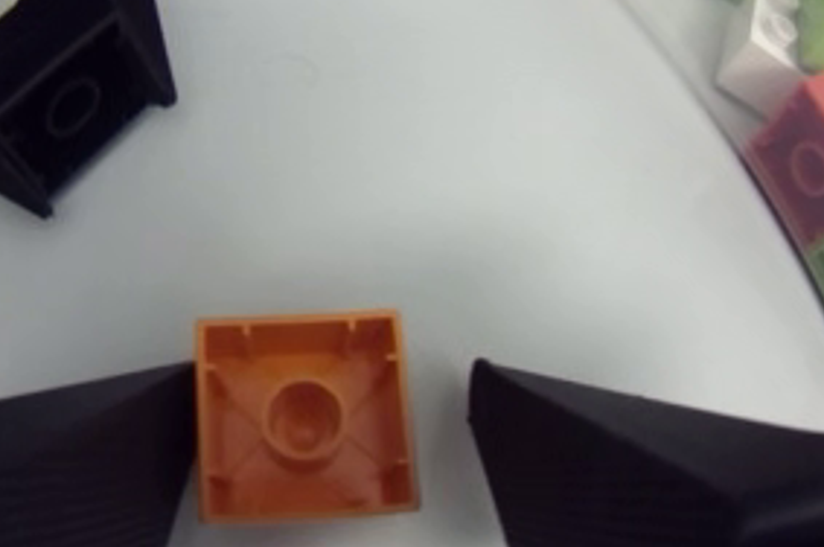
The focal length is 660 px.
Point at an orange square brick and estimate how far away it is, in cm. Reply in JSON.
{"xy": [304, 417], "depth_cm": 9.7}
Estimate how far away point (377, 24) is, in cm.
15.9
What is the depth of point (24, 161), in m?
0.11
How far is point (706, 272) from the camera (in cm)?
13.3
